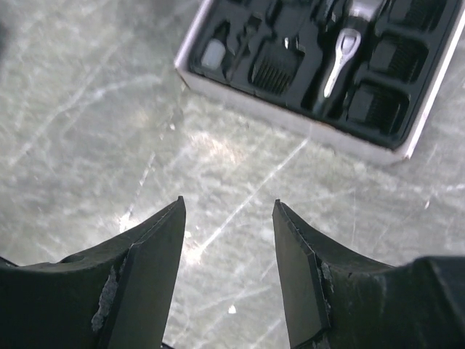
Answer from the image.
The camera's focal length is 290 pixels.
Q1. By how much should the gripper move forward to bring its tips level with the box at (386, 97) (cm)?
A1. Something like 18 cm.

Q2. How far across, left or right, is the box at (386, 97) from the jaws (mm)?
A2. From here, 166 mm right.

